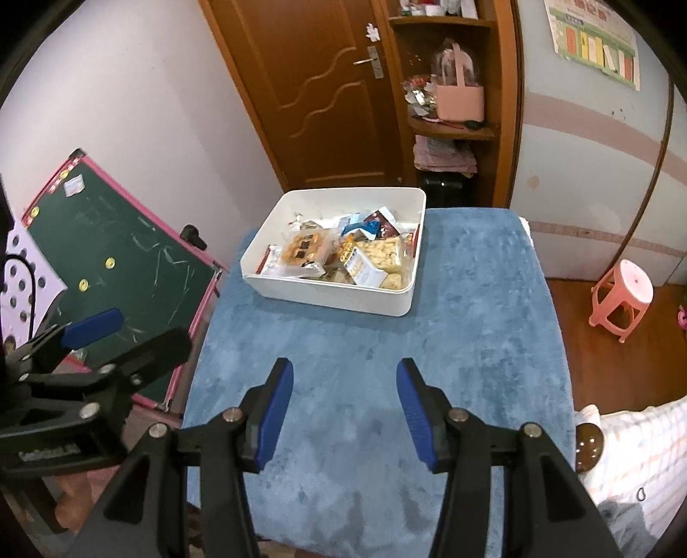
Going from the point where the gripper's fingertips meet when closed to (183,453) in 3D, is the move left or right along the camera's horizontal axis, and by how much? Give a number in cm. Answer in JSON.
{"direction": "left", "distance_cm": 5.4}

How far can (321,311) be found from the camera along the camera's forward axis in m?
0.463

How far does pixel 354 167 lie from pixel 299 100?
1.811 ft

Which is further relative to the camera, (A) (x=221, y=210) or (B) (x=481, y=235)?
(A) (x=221, y=210)

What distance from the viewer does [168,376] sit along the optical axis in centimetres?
61.9

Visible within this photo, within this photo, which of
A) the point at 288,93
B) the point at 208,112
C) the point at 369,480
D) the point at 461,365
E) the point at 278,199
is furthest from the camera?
the point at 278,199

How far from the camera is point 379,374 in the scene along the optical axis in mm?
375

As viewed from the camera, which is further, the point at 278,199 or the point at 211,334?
the point at 278,199

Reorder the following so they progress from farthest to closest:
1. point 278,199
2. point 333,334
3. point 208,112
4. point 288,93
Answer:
point 278,199
point 288,93
point 208,112
point 333,334

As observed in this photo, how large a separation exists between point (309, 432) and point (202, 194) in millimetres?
1158

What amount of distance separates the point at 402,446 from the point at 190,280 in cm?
74.9

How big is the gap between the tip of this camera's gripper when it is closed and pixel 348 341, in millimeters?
291

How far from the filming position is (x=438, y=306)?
413mm

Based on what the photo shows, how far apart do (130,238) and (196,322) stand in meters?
0.338

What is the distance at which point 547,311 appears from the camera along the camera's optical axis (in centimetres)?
34.8

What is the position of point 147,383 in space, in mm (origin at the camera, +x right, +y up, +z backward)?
(-79, -36, -80)

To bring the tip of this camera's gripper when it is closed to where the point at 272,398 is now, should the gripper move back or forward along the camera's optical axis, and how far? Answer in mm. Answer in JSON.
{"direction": "back", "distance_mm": 39}

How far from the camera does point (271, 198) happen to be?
1.617 meters

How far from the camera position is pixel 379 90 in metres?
1.052

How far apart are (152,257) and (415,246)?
719 mm

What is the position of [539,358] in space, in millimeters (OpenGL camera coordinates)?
(300, -97, -314)

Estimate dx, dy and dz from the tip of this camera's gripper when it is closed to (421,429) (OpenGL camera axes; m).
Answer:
(0.026, -0.010, 0.049)

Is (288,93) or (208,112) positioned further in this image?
(288,93)

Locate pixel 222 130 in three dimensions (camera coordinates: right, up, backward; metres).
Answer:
(-0.645, 0.877, -1.084)

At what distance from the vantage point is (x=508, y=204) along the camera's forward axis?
812 millimetres

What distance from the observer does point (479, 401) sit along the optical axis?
31.1 centimetres

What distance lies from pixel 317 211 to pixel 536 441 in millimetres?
597
